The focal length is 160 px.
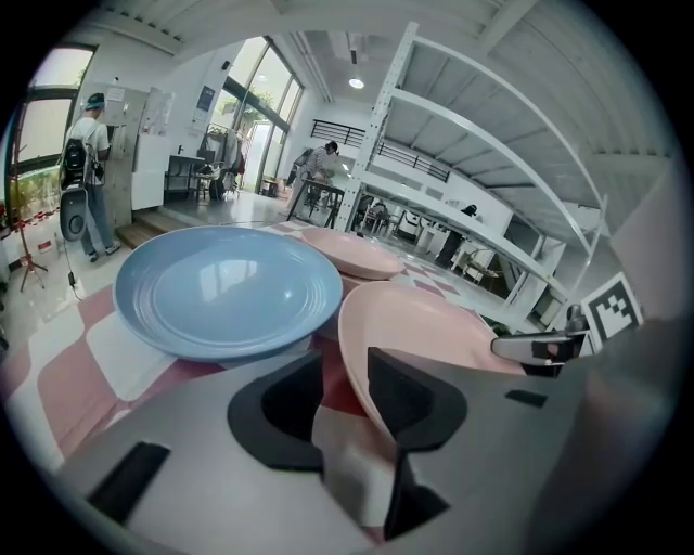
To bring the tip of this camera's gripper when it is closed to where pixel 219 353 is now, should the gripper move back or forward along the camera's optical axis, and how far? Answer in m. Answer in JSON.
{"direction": "back", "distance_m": 0.034}

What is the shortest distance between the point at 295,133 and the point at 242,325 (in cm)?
693.1

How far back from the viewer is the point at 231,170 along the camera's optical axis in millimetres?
2838

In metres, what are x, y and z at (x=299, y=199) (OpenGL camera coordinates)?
(-0.813, 1.306, -2.739)

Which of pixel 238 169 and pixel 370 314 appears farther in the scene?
pixel 238 169

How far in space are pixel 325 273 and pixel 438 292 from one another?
0.322 metres

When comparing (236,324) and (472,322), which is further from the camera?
(472,322)

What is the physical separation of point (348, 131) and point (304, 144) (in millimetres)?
1805

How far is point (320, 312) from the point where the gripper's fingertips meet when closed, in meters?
0.052

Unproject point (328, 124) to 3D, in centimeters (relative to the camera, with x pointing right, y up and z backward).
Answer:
(-67.4, 586.2, -510.3)

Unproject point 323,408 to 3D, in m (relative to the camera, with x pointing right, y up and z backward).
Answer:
(-0.015, -0.096, -0.095)

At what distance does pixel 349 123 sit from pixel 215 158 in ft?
17.210

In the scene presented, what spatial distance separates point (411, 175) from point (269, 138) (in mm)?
5282

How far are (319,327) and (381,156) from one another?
23.840 ft

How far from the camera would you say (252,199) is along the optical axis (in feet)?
11.321

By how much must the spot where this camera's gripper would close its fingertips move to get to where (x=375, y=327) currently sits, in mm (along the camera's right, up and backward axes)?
(26, -9, -67)

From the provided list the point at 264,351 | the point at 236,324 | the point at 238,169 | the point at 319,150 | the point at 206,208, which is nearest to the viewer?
the point at 264,351

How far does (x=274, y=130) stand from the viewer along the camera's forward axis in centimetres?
404.9

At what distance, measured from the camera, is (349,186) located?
2.137 ft

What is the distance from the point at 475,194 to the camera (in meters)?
3.916

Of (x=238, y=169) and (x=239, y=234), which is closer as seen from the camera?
(x=239, y=234)

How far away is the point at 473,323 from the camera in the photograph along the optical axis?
0.211 meters

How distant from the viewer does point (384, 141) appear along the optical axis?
3.265ft

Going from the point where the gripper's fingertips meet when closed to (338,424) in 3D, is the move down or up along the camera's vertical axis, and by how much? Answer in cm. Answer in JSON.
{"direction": "down", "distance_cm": 5.0}

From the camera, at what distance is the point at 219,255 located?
207 millimetres

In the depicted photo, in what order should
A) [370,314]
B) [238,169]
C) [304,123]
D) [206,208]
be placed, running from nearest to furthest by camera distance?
[370,314] → [206,208] → [238,169] → [304,123]

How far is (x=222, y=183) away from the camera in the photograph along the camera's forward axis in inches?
106.33
